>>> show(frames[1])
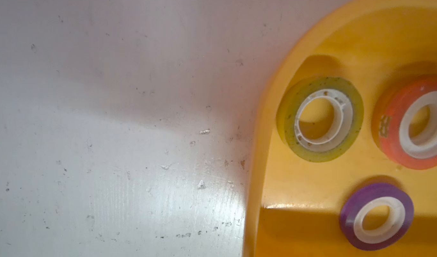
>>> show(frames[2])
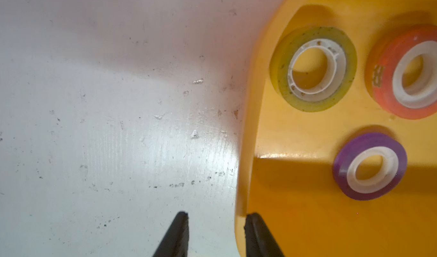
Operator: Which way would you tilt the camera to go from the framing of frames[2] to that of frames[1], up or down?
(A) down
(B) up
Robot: B
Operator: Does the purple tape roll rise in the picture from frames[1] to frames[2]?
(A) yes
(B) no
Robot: A
